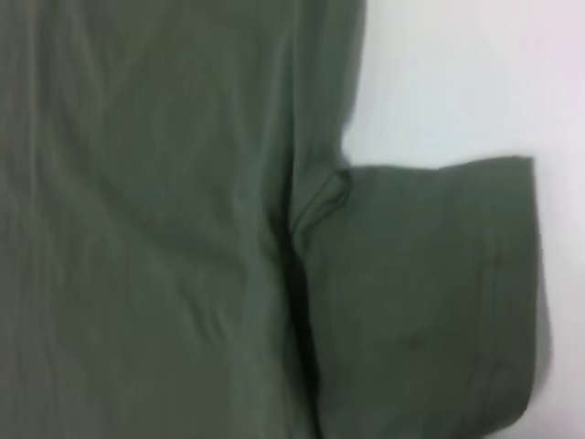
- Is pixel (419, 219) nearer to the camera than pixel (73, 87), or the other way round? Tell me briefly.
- Pixel (419, 219) is the nearer one.
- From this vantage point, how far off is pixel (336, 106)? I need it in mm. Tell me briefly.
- Pixel (336, 106) sits about 250 millimeters away.
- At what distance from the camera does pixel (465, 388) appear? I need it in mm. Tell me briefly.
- Close to 209 millimeters.
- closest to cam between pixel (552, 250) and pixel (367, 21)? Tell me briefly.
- Pixel (552, 250) is in front.
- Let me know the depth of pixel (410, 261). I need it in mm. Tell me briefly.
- It's 227 millimeters away.
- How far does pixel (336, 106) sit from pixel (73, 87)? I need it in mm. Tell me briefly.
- Approximately 207 millimeters.
